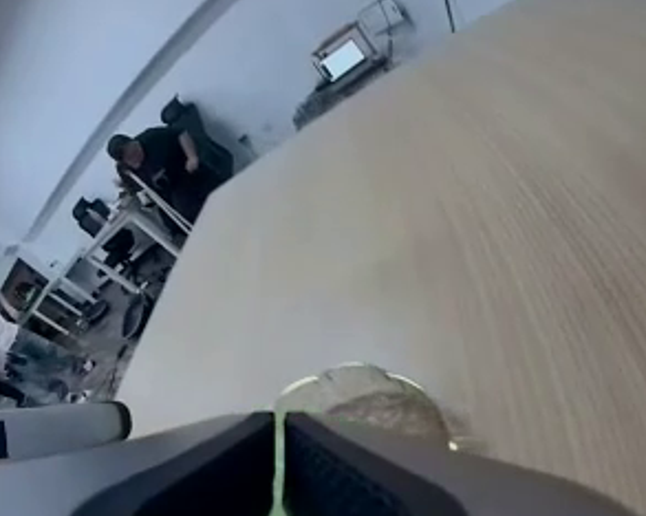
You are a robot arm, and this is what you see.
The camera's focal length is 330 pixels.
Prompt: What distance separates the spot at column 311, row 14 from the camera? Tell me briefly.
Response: 2.16 m from the camera.

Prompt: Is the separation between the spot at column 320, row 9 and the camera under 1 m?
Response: No.

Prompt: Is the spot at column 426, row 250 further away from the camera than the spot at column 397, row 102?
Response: No.

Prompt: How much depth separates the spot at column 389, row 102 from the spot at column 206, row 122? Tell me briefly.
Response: Roughly 2.22 m.

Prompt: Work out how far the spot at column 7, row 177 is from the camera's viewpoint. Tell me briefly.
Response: Looks like 2.97 m.

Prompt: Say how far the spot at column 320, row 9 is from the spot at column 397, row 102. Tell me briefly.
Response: Around 2.22 m, point to point.

